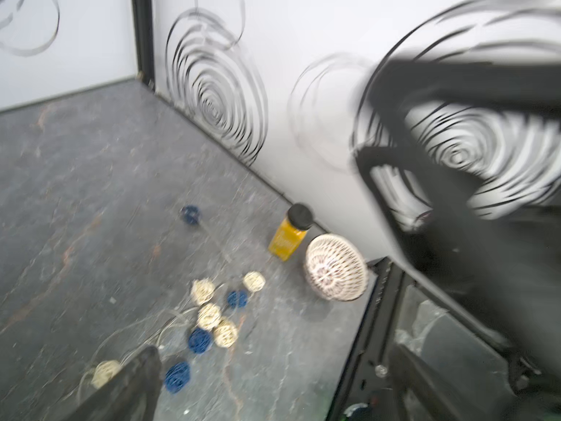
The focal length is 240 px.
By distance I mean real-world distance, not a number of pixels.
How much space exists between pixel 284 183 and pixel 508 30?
417 mm

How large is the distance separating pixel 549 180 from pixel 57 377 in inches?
25.60

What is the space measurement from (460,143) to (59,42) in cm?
72.2

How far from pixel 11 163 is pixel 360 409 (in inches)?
24.83

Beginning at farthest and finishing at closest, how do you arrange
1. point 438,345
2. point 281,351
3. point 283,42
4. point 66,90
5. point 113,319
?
point 66,90 → point 438,345 → point 283,42 → point 281,351 → point 113,319

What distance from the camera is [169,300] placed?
1.136ft

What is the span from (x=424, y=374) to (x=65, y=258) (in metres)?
0.427

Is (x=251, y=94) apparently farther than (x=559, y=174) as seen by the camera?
Yes

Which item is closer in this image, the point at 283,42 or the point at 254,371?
the point at 254,371

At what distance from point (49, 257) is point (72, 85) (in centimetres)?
38.6

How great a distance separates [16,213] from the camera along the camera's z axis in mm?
339

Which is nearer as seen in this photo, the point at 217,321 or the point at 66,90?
the point at 217,321

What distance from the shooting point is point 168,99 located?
66.4cm

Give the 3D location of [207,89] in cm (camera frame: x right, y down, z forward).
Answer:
(-17.3, -26.6, 57.4)

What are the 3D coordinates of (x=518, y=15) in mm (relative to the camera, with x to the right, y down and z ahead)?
(261, -201, 281)

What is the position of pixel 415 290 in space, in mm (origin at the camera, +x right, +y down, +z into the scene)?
(281, 157, 516)

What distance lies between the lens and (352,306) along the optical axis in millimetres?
445

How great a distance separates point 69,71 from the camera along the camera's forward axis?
0.498 metres

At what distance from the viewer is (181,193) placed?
1.486ft

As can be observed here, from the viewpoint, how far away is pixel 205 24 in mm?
492

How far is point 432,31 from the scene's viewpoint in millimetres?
324

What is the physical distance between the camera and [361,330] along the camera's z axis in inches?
16.83

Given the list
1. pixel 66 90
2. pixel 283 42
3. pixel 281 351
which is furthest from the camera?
pixel 66 90
